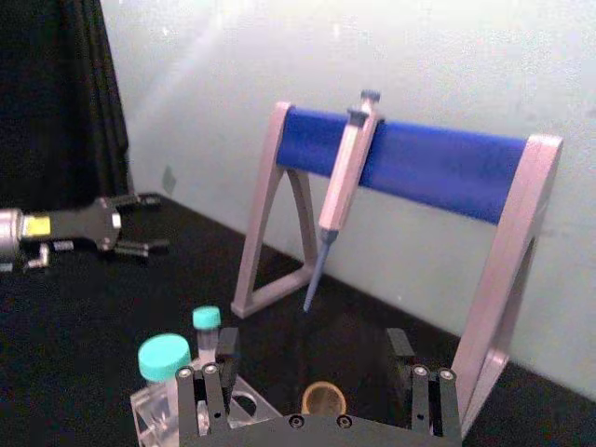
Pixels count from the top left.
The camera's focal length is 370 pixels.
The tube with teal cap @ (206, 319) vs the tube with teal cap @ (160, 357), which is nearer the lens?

tube with teal cap @ (160, 357)

